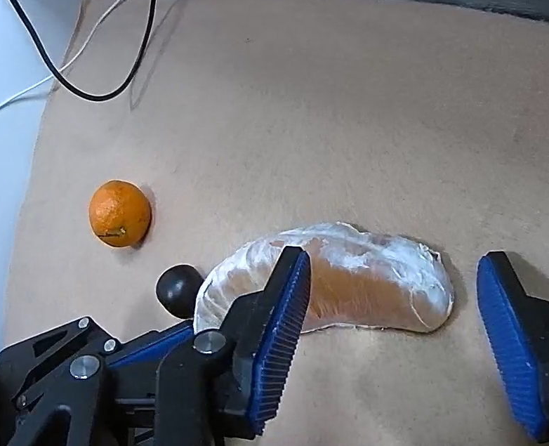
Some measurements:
farther from camera (the spot at pixel 479,246 vs the spot at pixel 250,396)	spot at pixel 479,246
farther from camera (the spot at pixel 160,55 vs the spot at pixel 285,142)	spot at pixel 160,55
farther from camera (the spot at pixel 467,189 vs the spot at pixel 347,410)	spot at pixel 347,410
viewer distance to the spot at pixel 49,145 (inches)	15.8
the spot at pixel 250,396 to the spot at pixel 347,410 straight line (inches)	3.1
